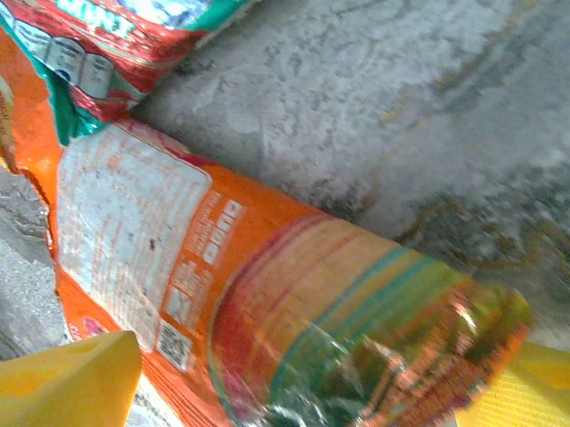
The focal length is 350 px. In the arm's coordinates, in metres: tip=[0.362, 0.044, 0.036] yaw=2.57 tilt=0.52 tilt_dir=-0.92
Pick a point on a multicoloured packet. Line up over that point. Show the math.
Multicoloured packet: pixel (273, 313)
Spot straight below the gripper: (290, 345)
Error right in the image ≈ 0.001 m
Error up in the image ≈ 0.016 m
Image right, in the arm's axes = (cos(yaw), sin(yaw)) = (cos(2.57), sin(2.57)) = (-0.841, 0.541)
Image up, in the arm's axes = (-sin(yaw), cos(yaw)) = (-0.541, -0.841)
Move = error right × image right + error up × image up = 0.001 × (-0.841, 0.541) + 0.016 × (-0.541, -0.841) = (-0.009, -0.013) m
Goal = tip + move = (0.362, 0.044) + (-0.009, -0.013) = (0.353, 0.031) m
Length of the move = √((-0.009)² + (-0.013)²) = 0.016 m
Lined up already (within 0.02 m)? 0.016 < 0.02, so yes
